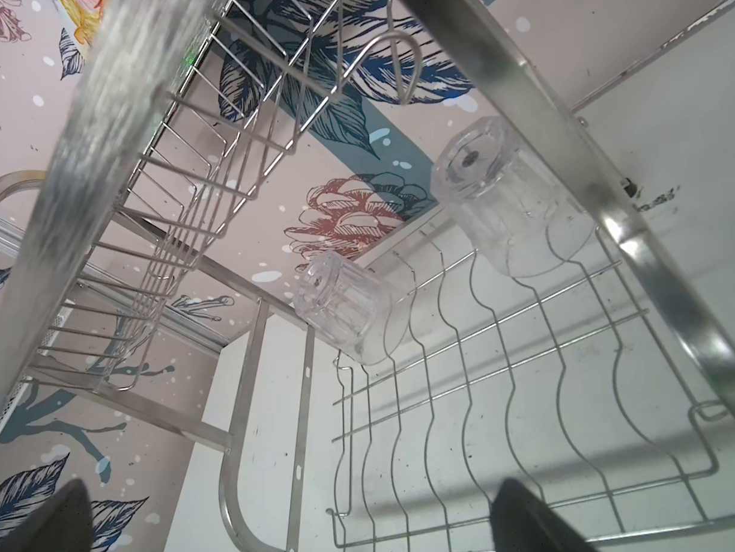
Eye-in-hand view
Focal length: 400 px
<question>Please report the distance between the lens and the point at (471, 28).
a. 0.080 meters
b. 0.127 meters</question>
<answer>b.</answer>
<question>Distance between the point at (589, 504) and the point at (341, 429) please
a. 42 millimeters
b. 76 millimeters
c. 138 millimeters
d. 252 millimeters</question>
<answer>d.</answer>
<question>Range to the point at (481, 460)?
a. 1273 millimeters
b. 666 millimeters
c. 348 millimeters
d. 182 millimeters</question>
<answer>c.</answer>
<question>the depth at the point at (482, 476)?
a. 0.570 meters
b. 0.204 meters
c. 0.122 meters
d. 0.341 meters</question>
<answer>d.</answer>
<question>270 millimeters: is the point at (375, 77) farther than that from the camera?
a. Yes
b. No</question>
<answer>a.</answer>
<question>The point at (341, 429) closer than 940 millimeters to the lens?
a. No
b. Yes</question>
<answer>b.</answer>
